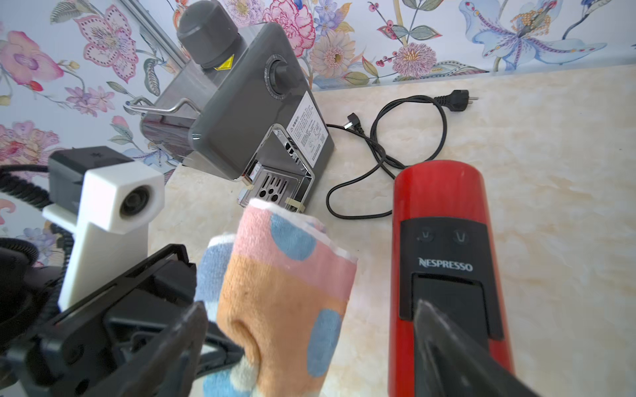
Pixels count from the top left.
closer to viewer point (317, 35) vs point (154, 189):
point (154, 189)
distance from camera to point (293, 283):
6 in
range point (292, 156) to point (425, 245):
11 in
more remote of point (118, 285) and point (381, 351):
point (381, 351)
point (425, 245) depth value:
7 in
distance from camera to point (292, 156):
16 in
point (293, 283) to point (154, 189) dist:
4 in
